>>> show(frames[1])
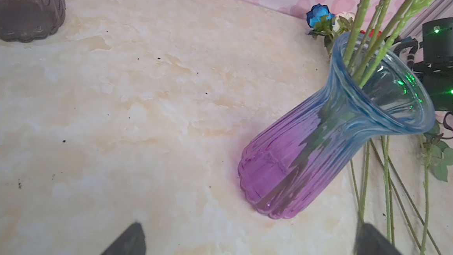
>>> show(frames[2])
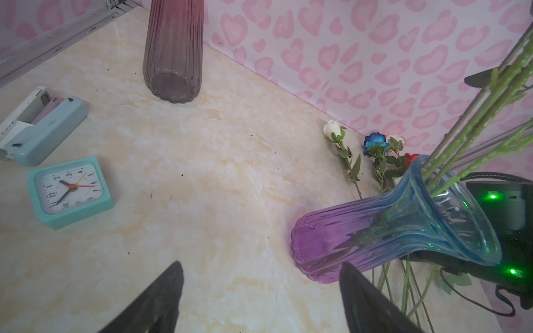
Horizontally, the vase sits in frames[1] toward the right.
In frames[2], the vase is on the left.
